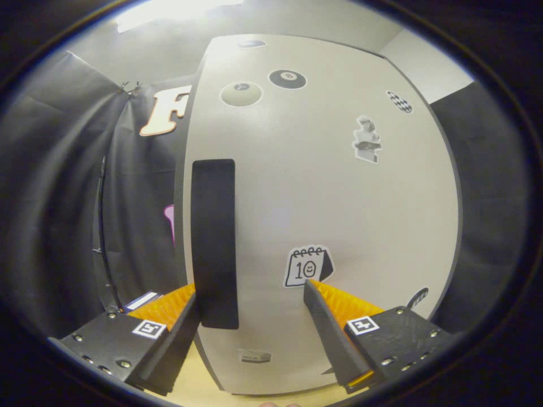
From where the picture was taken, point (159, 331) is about five centimetres away.
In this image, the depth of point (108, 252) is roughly fifty-four centimetres.
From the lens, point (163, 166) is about sixty-two centimetres away.
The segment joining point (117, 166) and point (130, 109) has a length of thirty-six centimetres.
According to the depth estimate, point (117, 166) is fifty-nine centimetres from the camera.
